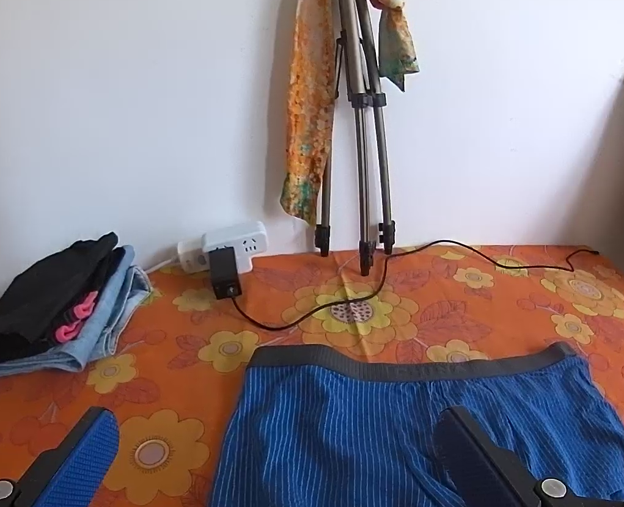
Prompt: Let me check the distance from the point at (28, 291) to the point at (398, 328). [cm] Digits only.
Response: 50.3

Prompt: Give me the depth of the point at (356, 388). [cm] Digits only.
Response: 33.9

Prompt: Find the distance between the point at (387, 341) and the camera. [cm] Digits only.
Response: 41.5

Prompt: Can you tell if the point at (506, 407) is closer to the camera than the point at (28, 291)?
Response: yes

Prompt: Can you tell how far the point at (398, 328) is from the camera? [cm] Digits only.
Response: 44.0

Prompt: Not the pixel distance, the real one: how far is the point at (506, 407) from the point at (518, 420)? [cm] Digits only.
Response: 1.9

Prompt: Tell me if the point at (157, 408) is nearer to the camera than 20 centimeters.
Response: no

